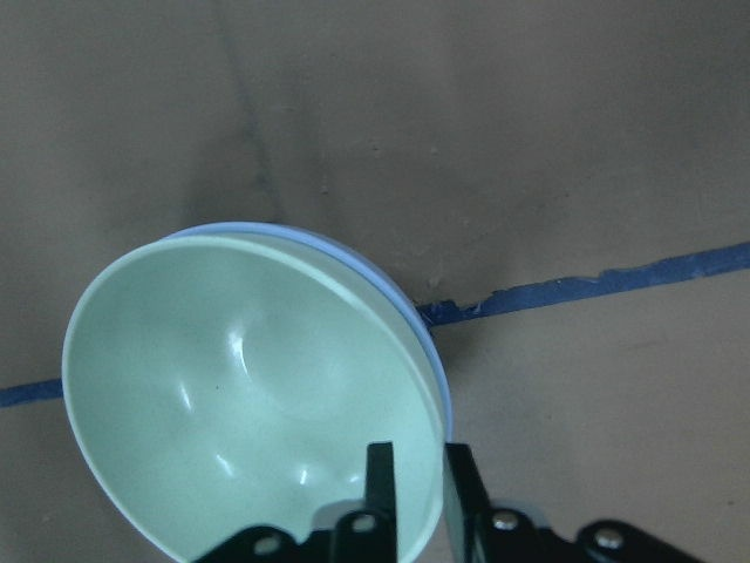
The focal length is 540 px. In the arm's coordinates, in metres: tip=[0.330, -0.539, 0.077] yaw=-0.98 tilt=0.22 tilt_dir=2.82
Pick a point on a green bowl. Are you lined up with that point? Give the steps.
Green bowl: pixel (238, 364)
Spot straight below the gripper: (429, 417)
Gap right in the picture ≈ -0.082 m
Gap up in the picture ≈ 0.008 m
Picture right, in the arm's axes = (cos(yaw), sin(yaw)) = (cos(-0.98), sin(-0.98)) = (0.557, -0.830)
Picture up, in the arm's axes = (-sin(yaw), cos(yaw)) = (0.830, 0.557)
Move = gap right · picture right + gap up · picture up = -0.082 · (0.557, -0.830) + 0.008 · (0.830, 0.557) = (-0.039, 0.073) m
Target = tip + move = (0.330, -0.539) + (-0.039, 0.073) = (0.291, -0.466) m
Length of the move = √((-0.039)² + 0.073²) = 0.083 m
Lined up (within 0.02 m)? 0.083 ≥ 0.02, so no
